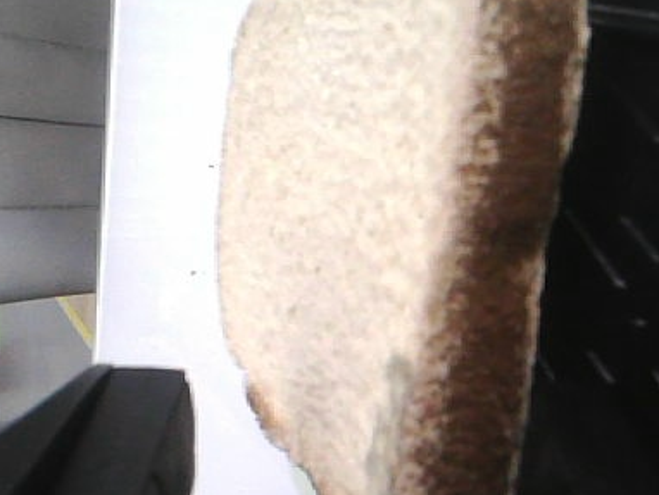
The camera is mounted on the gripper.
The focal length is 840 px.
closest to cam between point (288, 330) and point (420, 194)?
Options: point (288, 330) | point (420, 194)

point (420, 194)

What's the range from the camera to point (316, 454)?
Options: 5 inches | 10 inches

5 inches

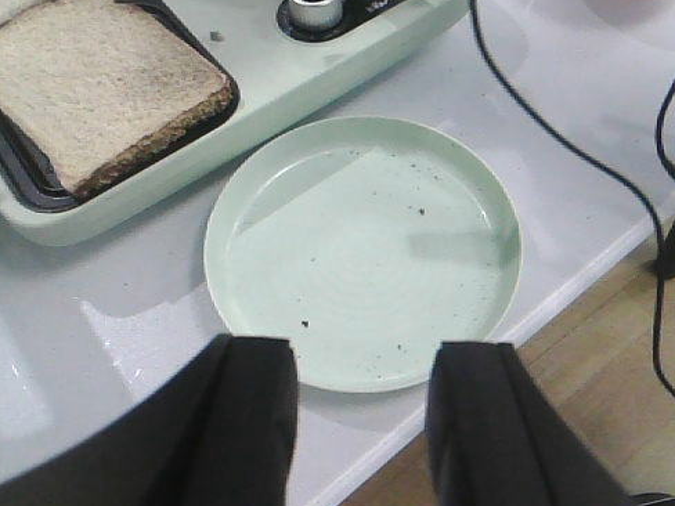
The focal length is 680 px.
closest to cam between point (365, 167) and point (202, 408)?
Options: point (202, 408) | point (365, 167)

point (202, 408)

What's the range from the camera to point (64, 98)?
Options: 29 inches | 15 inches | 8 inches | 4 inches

15 inches

